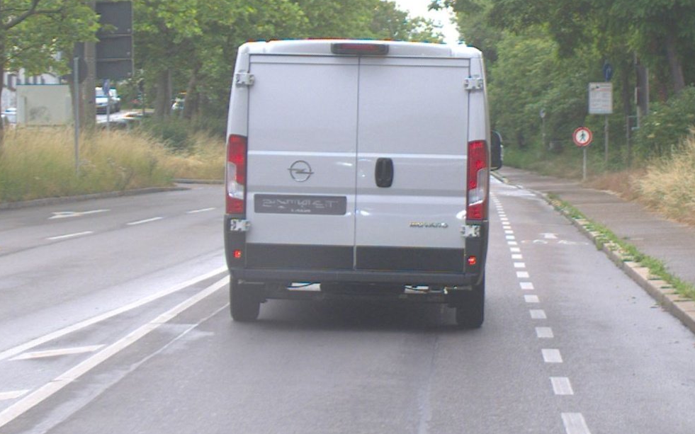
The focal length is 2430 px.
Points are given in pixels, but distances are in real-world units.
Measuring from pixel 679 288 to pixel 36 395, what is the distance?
10492 millimetres

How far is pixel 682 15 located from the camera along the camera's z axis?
5793 cm

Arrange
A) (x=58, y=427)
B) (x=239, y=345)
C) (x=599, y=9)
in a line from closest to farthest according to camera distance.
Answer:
(x=58, y=427), (x=239, y=345), (x=599, y=9)

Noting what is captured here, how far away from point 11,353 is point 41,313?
3.12 meters

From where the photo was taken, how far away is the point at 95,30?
51.1 m

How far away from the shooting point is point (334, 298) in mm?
18835

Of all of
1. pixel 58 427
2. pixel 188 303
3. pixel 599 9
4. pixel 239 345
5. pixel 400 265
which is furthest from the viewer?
pixel 599 9

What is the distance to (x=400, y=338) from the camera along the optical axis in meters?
17.4

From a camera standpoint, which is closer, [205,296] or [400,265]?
[400,265]

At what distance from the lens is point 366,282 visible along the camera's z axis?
18.1 m

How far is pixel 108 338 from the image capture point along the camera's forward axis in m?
16.9

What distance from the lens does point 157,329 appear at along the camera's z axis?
57.6ft

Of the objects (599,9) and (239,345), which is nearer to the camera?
(239,345)

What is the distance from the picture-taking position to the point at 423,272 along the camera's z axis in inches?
706

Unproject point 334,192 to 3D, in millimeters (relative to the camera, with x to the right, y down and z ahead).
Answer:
(-93, -178, 17963)

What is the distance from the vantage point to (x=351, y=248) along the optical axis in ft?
59.0

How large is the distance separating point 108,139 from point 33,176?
12073 mm

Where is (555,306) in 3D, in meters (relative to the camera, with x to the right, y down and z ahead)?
(1.76, 0.76, 20.71)

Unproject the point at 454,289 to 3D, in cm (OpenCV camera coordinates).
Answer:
(79, 53, 1806)

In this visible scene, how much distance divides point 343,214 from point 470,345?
1554 millimetres

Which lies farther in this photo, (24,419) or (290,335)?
(290,335)

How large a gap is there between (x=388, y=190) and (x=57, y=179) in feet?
106

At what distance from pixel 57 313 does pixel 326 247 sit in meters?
2.31
